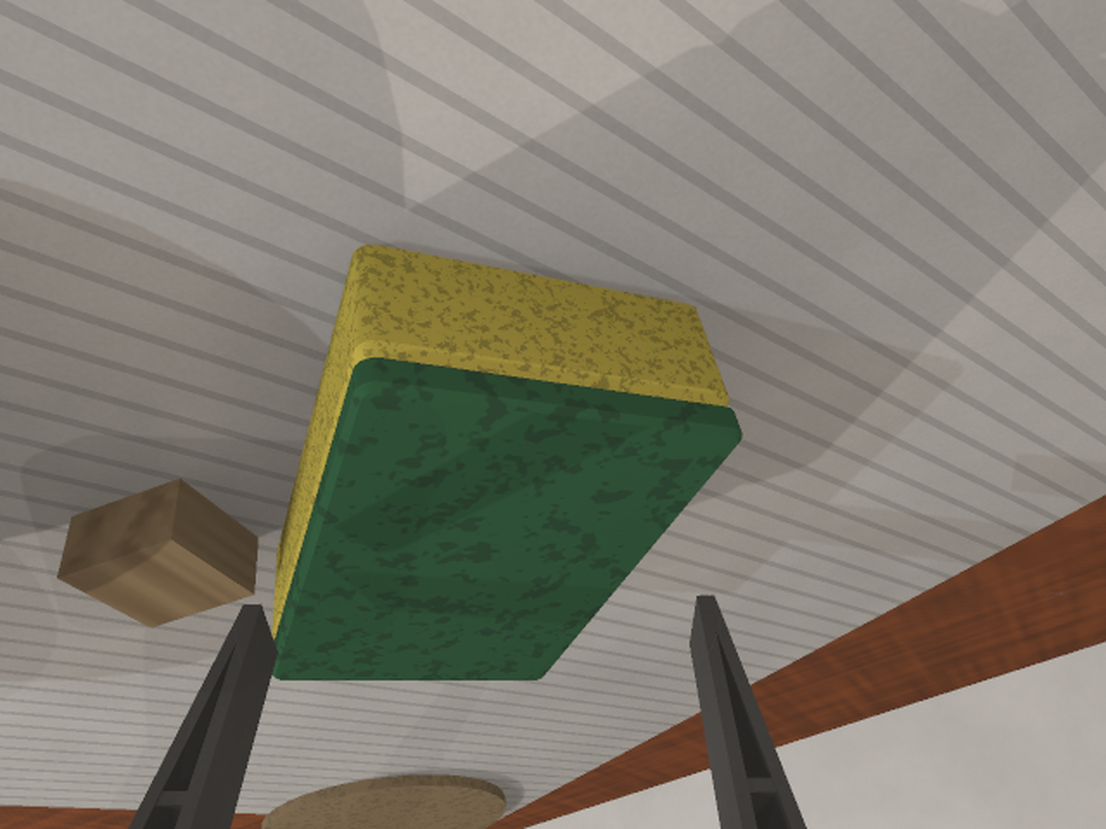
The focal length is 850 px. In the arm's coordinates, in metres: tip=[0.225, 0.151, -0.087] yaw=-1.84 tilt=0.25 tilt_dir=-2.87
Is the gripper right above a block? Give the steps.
Block: at (159, 555)
Where the gripper would land: (474, 553)
Error right in the picture: about -0.055 m
Error up in the picture: about -0.013 m
Picture right, in the arm's axes = (cos(yaw), sin(yaw)) = (cos(-1.84), sin(-1.84)) = (-0.266, -0.964)
Picture up, in the arm's axes = (-sin(yaw), cos(yaw)) = (0.964, -0.266)
Move = error right * picture right + error up * picture up = -0.055 * (-0.266, -0.964) + (-0.013) * (0.964, -0.266) = (0.002, 0.056) m
Goal = tip + move = (0.225, 0.151) + (0.002, 0.056) = (0.227, 0.207) m
Distance to move = sqrt(0.002^2 + 0.056^2) = 0.056 m
Lined up (within 0.02 m)? 0.056 >= 0.02, so no
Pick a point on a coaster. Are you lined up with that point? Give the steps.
Coaster: at (394, 805)
Where the gripper would land: (474, 553)
Error right in the picture: about -0.045 m
Error up in the picture: about -0.221 m
Picture right, in the arm's axes = (cos(yaw), sin(yaw)) = (cos(-1.84), sin(-1.84)) = (-0.266, -0.964)
Picture up, in the arm's axes = (-sin(yaw), cos(yaw)) = (0.964, -0.266)
Move = error right * picture right + error up * picture up = -0.045 * (-0.266, -0.964) + (-0.221) * (0.964, -0.266) = (-0.201, 0.102) m
Goal = tip + move = (0.225, 0.151) + (-0.201, 0.102) = (0.024, 0.253) m
Distance to move = sqrt((-0.201)^2 + 0.102^2) = 0.225 m
Lined up (within 0.02 m)? 0.225 >= 0.02, so no
